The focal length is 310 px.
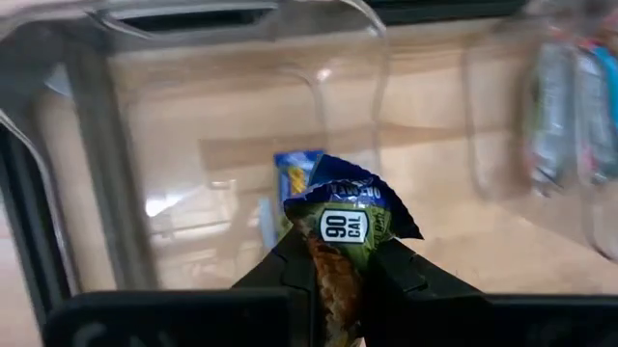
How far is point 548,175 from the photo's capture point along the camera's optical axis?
266mm

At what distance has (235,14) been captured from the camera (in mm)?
224

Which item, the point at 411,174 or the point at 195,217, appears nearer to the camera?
the point at 195,217

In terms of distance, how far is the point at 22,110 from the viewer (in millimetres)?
212

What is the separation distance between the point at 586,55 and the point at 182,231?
354 mm

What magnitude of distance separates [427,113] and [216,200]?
0.619 feet

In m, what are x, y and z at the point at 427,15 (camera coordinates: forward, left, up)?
(0.246, -0.092, 0.127)

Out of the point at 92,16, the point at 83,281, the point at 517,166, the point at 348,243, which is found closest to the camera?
the point at 348,243

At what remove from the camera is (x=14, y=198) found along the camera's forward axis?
21.7cm

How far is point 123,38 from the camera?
8.70 inches

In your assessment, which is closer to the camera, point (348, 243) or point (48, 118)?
point (348, 243)

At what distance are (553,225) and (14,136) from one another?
45.2 cm

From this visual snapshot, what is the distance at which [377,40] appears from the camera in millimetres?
250

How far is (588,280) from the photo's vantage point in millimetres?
313

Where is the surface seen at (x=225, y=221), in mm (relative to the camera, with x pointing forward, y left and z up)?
(250, 68, -36)

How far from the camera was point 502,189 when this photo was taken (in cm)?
28.5

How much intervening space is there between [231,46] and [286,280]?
21.6 cm

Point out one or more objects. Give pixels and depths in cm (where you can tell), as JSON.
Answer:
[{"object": "blue bar", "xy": [293, 173]}, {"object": "dark blue-green bar", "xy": [345, 217], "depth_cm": 7.4}]
